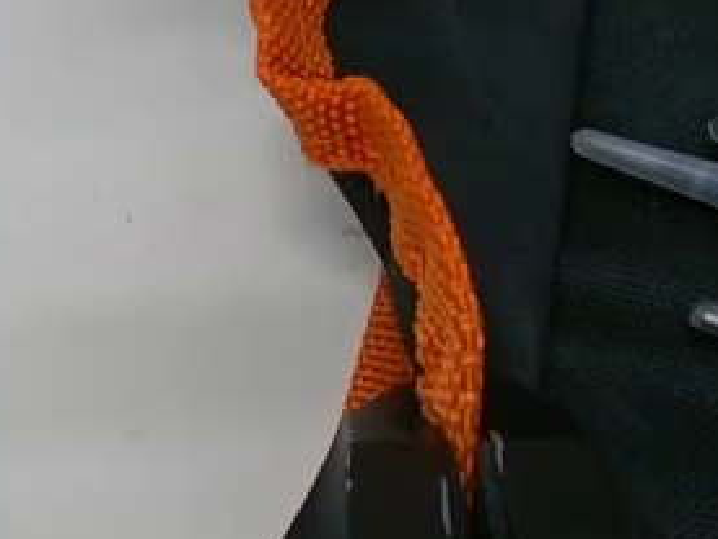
Point (555, 239) appears at a camera distance of 12 cm.
Comparing point (610, 94) with point (524, 374), the nearer to the camera is point (524, 374).
Looking through the camera, point (216, 242) is about 13 cm away.
Seen from the camera, point (514, 314) lies at a depth of 11 cm.
The camera depth at point (206, 395) is 12 cm.
The camera depth at point (548, 449) is 7 cm.
Between point (610, 94) and point (514, 314), the distance is 4 cm.
